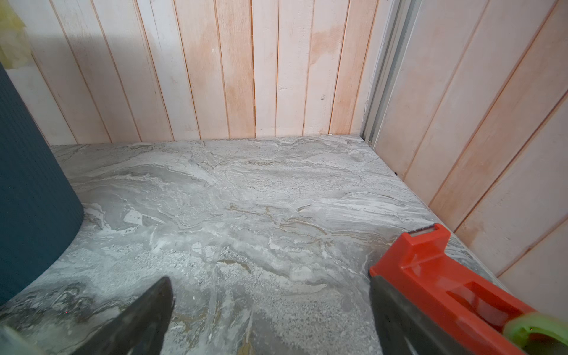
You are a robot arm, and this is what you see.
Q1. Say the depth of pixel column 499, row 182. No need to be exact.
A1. 0.25 m.

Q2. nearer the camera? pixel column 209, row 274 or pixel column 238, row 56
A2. Pixel column 209, row 274.

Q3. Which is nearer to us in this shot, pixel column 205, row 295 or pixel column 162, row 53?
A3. Pixel column 205, row 295.

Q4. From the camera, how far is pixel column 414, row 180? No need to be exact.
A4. 0.39 m.

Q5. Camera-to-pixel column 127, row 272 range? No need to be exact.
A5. 0.21 m.

